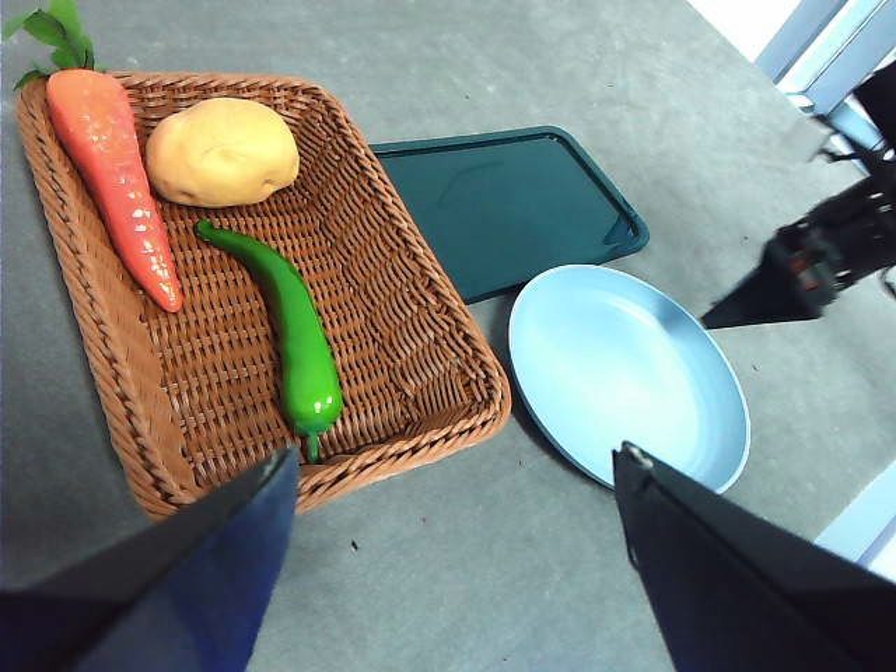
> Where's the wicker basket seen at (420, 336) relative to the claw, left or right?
Left.
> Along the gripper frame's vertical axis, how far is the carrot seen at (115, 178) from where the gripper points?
Up by 3.1 cm.
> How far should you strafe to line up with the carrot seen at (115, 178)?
Left by 18.5 cm.
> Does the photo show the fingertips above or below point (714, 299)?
Below.
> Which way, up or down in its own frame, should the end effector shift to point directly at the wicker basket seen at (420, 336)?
Down.
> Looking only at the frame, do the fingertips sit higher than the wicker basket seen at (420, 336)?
No.
